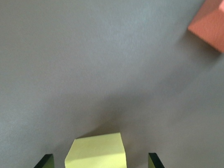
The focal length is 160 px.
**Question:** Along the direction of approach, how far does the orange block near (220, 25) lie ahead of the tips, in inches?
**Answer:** 0.8 inches

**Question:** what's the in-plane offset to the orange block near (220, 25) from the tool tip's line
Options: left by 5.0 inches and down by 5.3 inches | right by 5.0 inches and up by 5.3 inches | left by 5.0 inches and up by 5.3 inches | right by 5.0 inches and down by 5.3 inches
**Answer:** right by 5.0 inches and up by 5.3 inches

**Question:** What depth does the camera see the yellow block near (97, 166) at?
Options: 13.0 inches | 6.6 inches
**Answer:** 6.6 inches

